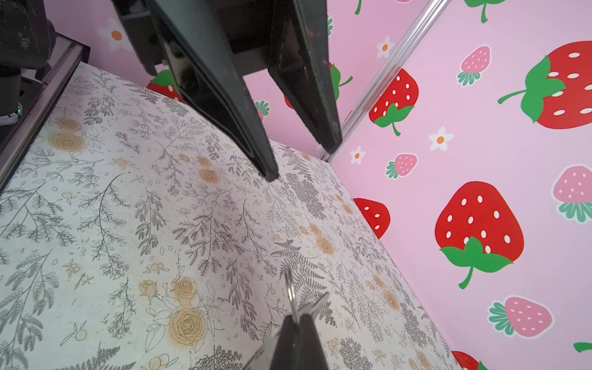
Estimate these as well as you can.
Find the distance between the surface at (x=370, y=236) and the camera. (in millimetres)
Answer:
About 692 mm
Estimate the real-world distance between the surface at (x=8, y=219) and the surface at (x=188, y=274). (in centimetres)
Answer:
About 17.9 cm
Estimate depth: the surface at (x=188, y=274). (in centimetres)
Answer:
About 32.3 cm
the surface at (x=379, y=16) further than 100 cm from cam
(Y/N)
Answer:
N
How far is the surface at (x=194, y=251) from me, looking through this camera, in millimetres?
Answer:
About 352 mm
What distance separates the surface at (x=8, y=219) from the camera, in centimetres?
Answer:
About 25.8 cm
